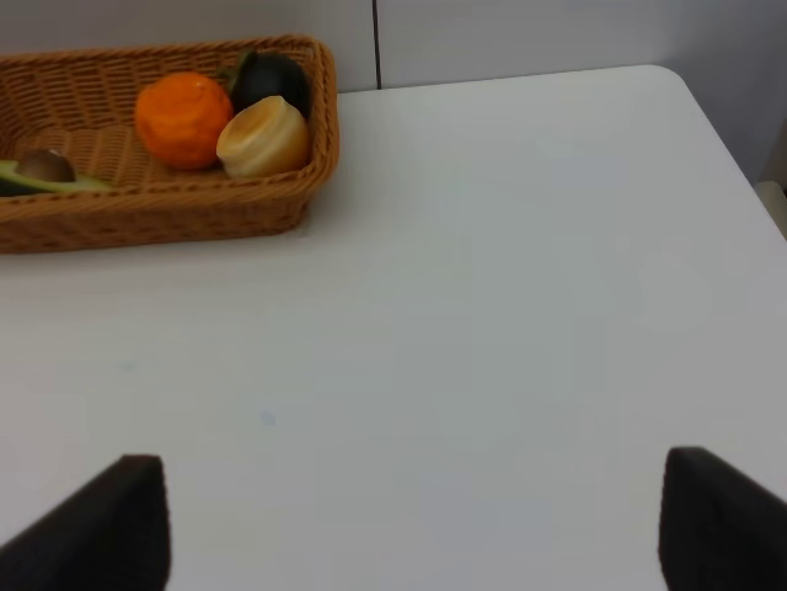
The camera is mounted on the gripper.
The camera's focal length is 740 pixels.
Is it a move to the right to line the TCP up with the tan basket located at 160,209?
Nope

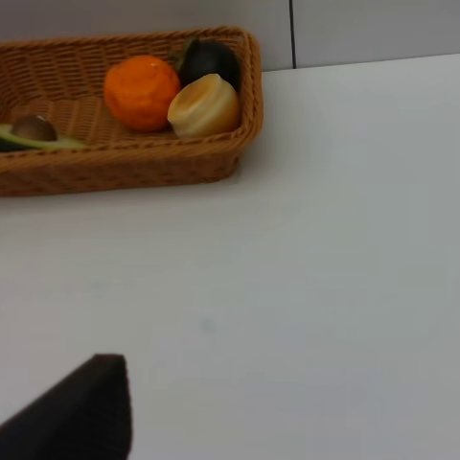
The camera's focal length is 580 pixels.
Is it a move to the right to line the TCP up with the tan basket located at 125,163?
Nope

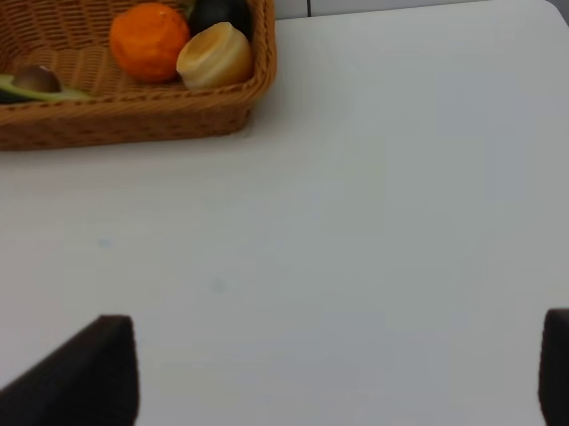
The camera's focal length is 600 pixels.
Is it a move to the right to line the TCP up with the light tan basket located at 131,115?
Nope

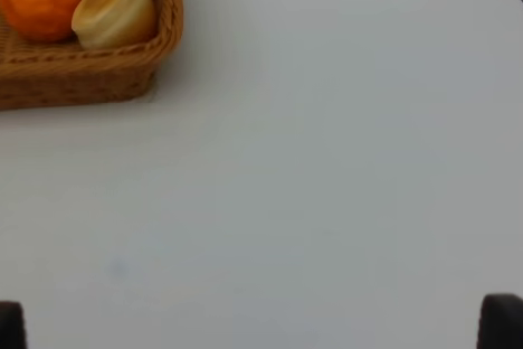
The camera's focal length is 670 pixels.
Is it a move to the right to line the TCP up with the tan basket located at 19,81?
Nope

